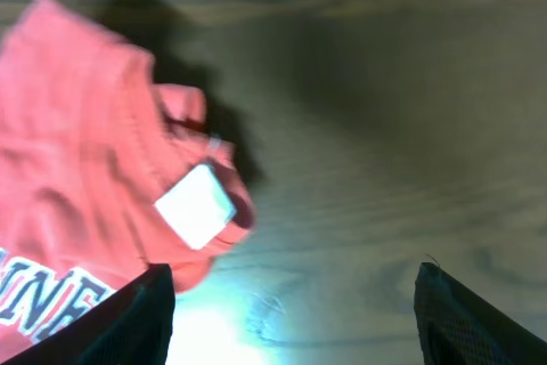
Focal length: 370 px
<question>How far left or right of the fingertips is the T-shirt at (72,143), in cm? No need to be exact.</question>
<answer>11 centimeters left</answer>
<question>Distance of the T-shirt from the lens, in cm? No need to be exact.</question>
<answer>about 19 centimeters</answer>
